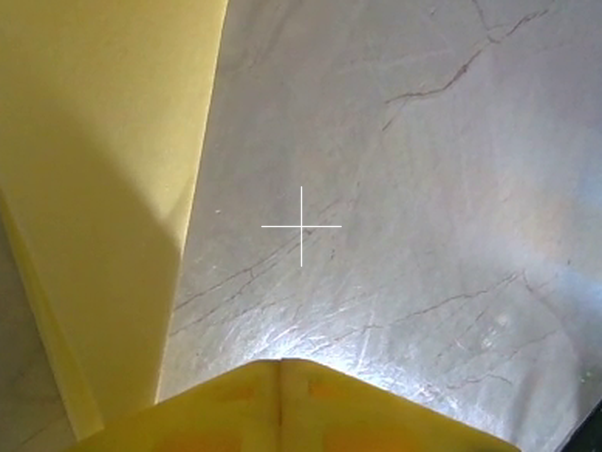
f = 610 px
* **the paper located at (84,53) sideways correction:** 22 millimetres left.
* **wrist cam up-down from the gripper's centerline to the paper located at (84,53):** 54 millimetres up.
